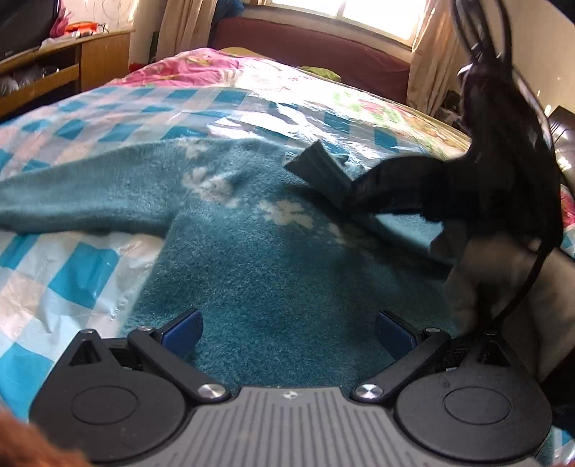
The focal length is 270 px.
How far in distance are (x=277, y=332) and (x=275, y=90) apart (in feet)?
2.16

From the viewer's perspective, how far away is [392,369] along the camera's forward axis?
0.07m

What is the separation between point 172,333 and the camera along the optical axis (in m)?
0.10

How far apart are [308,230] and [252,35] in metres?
2.17

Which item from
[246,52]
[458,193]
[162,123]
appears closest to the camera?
[458,193]

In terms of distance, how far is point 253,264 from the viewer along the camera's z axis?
7.98 inches

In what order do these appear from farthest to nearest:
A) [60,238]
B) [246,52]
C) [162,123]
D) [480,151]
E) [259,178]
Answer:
[246,52], [162,123], [259,178], [60,238], [480,151]

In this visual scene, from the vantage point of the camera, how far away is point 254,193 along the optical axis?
0.26 meters

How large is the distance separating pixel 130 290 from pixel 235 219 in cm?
10.7

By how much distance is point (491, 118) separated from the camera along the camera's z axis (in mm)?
75

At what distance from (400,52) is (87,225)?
2.36 metres

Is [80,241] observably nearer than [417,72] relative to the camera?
Yes

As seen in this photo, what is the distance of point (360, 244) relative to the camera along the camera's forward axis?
257 millimetres

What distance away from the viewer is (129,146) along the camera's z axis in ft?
0.89

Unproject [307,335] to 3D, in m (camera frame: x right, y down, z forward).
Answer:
(0.012, 0.059, 0.178)

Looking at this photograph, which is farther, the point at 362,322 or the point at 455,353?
the point at 362,322

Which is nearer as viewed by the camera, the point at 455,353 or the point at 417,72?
the point at 455,353

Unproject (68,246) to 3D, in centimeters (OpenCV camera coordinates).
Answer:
(-20.2, -0.4, 18.3)

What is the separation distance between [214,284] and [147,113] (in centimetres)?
36.5

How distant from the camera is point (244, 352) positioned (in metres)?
0.16

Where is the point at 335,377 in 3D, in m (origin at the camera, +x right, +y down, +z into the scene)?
(0.031, 0.084, 0.162)

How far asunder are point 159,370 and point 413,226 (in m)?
0.28

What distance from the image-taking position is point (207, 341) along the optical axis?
15.0cm
